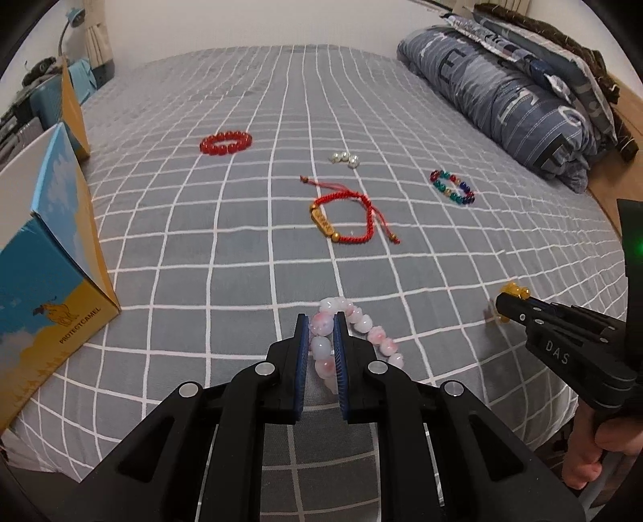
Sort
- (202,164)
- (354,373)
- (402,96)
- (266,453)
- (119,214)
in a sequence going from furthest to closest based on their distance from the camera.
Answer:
(402,96) → (202,164) → (119,214) → (266,453) → (354,373)

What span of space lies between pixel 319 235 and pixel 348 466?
0.585ft

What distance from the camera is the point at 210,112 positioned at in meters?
0.386

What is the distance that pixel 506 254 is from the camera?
237 mm

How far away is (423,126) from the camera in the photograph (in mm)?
448

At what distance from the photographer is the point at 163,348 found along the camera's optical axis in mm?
141

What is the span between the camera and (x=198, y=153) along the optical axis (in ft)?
0.928

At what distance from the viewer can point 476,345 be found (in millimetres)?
167

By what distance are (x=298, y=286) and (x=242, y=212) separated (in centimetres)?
9.1

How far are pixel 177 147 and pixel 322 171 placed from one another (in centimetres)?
22.5

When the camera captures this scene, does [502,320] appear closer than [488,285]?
Yes

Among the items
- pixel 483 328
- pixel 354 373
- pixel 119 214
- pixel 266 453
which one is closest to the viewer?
pixel 354 373

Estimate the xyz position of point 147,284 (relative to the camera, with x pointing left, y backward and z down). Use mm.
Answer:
(141, -168, 17)

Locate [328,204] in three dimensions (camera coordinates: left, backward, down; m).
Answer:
(-0.009, -0.236, -0.058)

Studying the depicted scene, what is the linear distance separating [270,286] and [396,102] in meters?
0.629

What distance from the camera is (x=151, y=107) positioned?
17.10 inches

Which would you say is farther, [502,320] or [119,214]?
[119,214]

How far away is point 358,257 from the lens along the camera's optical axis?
8.07 inches

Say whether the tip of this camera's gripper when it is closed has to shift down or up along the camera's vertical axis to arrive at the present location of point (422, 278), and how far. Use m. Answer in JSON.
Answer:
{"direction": "up", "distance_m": 0.022}

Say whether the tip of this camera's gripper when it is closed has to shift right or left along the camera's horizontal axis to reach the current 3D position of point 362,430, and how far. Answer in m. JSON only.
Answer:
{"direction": "right", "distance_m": 0.026}

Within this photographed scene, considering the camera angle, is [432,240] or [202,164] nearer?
[432,240]

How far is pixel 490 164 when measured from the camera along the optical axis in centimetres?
37.9

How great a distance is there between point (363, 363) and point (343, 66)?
0.962m

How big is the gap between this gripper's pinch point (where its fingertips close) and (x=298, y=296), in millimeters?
51

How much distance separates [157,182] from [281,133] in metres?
0.193

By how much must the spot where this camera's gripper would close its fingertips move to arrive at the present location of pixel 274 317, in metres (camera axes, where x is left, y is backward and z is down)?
(0.031, -0.036, 0.002)

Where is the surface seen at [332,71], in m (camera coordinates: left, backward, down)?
(-0.043, -0.651, -0.651)
